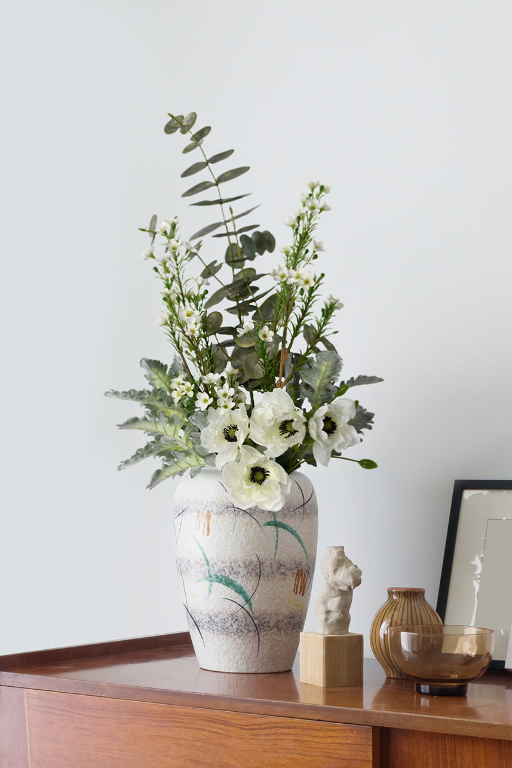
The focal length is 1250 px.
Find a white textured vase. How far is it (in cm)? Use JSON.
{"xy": [244, 574], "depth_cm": 158.5}
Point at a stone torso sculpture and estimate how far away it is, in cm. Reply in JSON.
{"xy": [336, 591], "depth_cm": 154.9}
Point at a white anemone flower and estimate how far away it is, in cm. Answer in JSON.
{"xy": [256, 481], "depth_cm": 156.0}
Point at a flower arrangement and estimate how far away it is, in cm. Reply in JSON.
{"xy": [247, 355], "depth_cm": 166.1}
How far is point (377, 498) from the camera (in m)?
1.864
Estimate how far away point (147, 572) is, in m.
2.130
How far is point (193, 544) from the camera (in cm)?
161.4
